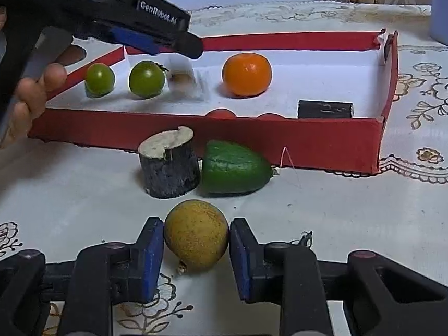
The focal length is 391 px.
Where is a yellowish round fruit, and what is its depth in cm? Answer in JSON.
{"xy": [196, 235], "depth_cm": 13.8}
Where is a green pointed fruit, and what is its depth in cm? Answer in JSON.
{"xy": [234, 170], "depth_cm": 21.0}
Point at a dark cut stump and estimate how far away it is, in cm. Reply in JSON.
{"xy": [169, 167], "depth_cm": 22.0}
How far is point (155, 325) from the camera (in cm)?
14.7
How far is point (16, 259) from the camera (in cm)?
8.3
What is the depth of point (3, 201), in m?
0.26
